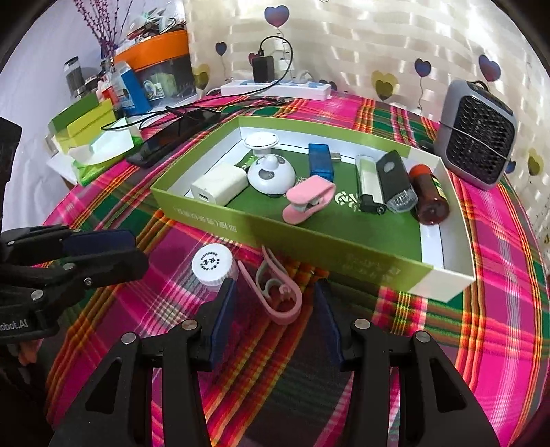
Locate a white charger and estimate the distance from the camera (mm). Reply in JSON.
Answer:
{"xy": [218, 186], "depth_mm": 161}

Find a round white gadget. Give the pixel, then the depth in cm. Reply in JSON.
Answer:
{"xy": [272, 175], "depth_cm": 16.9}

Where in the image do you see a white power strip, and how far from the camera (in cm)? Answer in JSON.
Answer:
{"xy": [275, 88], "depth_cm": 37.6}

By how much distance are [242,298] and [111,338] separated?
0.11m

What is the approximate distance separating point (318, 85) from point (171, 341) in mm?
486

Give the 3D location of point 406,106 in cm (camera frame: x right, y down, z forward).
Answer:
(31.1, -29.0, 35.8)

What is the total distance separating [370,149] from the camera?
19.4 centimetres

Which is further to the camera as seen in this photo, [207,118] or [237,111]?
[237,111]

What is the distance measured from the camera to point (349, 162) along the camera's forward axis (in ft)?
0.68

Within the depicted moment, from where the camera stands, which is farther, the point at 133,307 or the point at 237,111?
the point at 237,111

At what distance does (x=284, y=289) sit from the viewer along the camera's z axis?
11.4 cm

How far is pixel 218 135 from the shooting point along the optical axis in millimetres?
207

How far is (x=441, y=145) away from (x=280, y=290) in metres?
0.27

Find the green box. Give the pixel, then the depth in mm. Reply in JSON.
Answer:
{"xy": [213, 220], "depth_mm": 139}

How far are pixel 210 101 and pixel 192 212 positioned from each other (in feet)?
1.31

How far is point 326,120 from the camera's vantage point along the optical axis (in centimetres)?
28.5

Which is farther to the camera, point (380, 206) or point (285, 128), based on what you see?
point (285, 128)

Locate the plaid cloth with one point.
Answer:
[481,309]

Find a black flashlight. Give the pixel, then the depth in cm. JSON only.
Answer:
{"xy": [395, 186], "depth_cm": 15.2}

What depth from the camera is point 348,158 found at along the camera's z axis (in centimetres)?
20.8

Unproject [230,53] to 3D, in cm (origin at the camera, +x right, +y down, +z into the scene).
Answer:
(-12.1, -49.5, 42.7)

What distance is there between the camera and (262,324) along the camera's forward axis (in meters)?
0.12

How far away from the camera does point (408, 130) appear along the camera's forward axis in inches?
11.03
